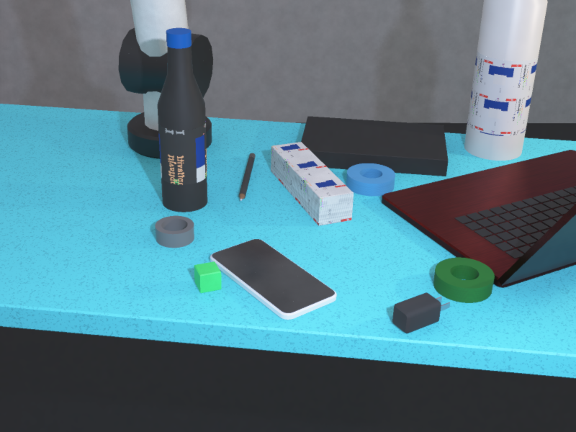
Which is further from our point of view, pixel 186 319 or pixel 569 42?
pixel 569 42

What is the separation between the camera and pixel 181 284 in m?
0.926

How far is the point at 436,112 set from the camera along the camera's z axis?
3937 mm

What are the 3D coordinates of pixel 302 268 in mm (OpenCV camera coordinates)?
(17, 61, 946)

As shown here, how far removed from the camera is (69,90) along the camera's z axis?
12.400 feet

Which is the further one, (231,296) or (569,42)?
(569,42)

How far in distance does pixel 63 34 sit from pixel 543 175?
2.924m

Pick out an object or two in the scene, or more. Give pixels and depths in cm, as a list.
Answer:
- charger (417,312): 84.6 cm
- block (207,277): 90.4 cm

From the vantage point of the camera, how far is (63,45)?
12.073 ft

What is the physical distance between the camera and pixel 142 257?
97.6 cm

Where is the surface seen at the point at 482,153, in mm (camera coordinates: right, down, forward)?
(295, -95, 1252)

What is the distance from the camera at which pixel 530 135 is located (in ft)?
12.621

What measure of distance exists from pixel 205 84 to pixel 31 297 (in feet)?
1.532

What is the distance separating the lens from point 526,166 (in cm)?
120.3

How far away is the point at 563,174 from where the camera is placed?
3.879ft

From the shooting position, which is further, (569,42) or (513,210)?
(569,42)

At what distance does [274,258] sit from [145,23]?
0.405 m

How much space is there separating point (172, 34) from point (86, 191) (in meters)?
0.268
